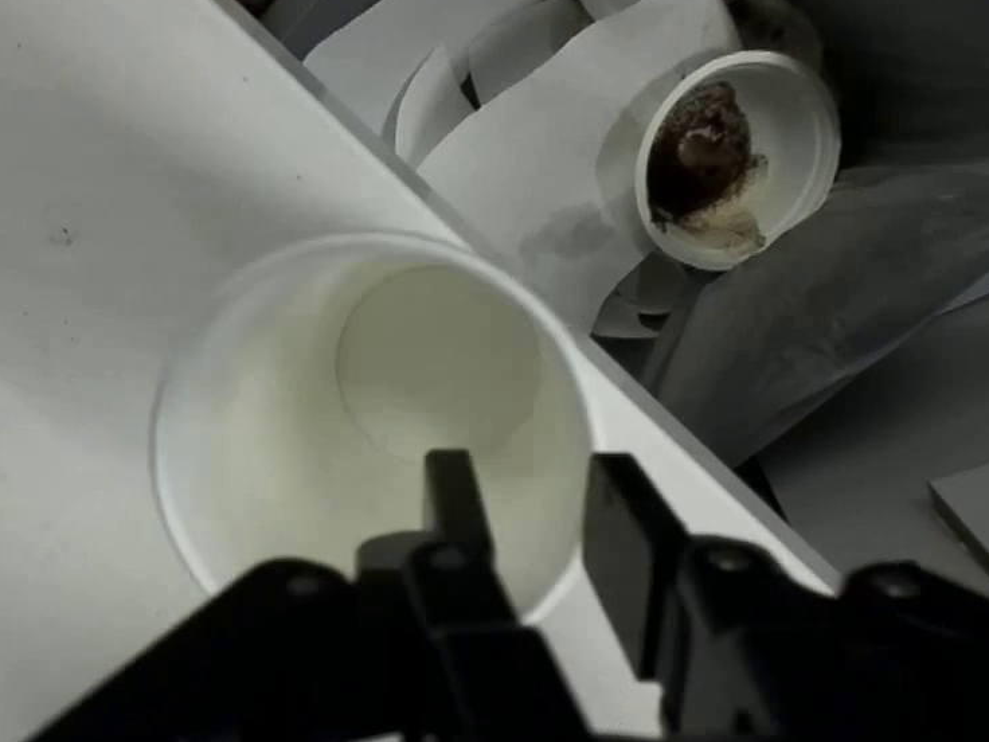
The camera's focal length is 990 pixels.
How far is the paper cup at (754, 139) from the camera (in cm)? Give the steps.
Real span ≈ 15.8 cm
Edges: (641, 223), (827, 87)
Span in the image = √((827 − 641)² + (223 − 87)²) = 230 px
Depth = focal length × real span / span in the image = 990 × 15.8 / 230 = 68.0 cm
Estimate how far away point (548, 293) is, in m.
0.742
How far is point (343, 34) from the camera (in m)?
0.619
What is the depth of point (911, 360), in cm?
76.0
